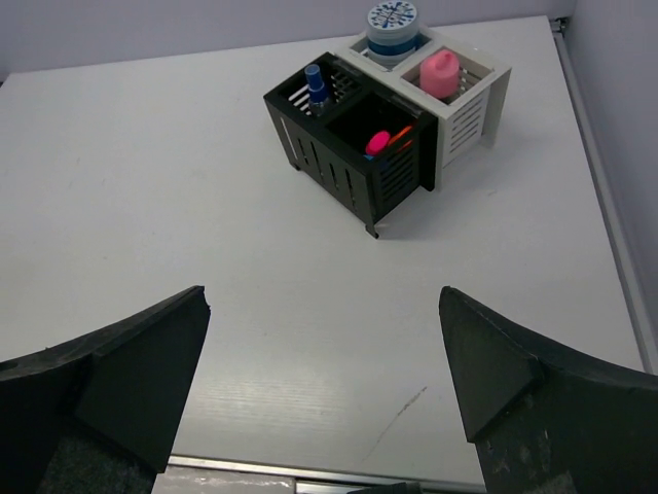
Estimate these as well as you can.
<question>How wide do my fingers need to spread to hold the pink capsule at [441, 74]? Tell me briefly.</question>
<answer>It measures about 4.3 centimetres.</answer>
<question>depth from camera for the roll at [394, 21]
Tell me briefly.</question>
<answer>I'd say 46.1 centimetres.</answer>
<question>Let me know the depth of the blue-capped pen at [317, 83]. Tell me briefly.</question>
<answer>47.3 centimetres, roughly.</answer>
